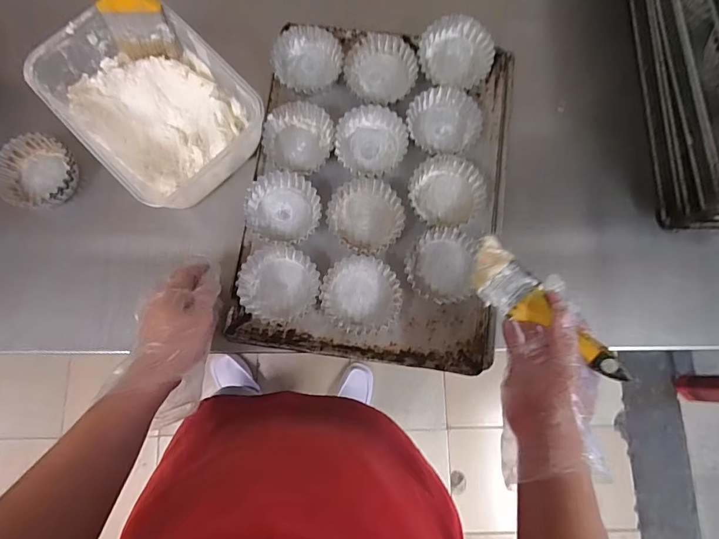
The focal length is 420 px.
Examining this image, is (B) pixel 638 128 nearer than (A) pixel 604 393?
Yes

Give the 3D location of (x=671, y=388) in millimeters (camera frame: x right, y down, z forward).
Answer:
(1042, 397, 1392)

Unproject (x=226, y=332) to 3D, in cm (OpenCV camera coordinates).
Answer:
(-16.7, 7.8, 52.2)

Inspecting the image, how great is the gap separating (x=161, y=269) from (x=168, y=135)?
0.611ft

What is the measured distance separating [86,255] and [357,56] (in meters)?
0.471

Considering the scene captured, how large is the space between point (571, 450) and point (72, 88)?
0.727 meters

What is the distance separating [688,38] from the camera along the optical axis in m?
0.531

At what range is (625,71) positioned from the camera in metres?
0.656

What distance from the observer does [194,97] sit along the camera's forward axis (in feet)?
1.878

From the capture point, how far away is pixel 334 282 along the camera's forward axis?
542 mm

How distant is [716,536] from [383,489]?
5.563ft

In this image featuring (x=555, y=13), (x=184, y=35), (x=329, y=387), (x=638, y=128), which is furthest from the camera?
(x=329, y=387)

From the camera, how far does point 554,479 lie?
373 mm

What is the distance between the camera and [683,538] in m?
1.307

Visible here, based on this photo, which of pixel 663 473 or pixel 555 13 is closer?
pixel 555 13

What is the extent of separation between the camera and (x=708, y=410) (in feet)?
4.547

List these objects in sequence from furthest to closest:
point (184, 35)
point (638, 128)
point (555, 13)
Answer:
point (555, 13)
point (638, 128)
point (184, 35)

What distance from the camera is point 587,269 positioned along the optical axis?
1.883ft

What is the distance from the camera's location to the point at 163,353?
407 mm

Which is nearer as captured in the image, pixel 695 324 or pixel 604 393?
pixel 695 324

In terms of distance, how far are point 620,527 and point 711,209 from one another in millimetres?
1209

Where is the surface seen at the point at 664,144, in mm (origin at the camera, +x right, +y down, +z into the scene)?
(419, -172, 573)

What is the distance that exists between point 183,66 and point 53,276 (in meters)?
0.336
